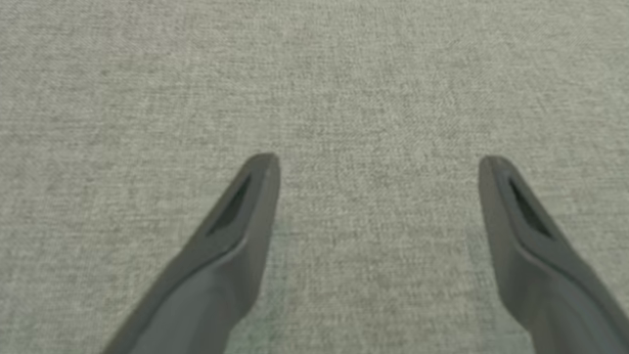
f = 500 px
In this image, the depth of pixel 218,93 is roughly fourteen centimetres.
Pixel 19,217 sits twelve centimetres from the camera.
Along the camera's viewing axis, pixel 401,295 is eleven centimetres out.
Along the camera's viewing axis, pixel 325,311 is eleven centimetres out.
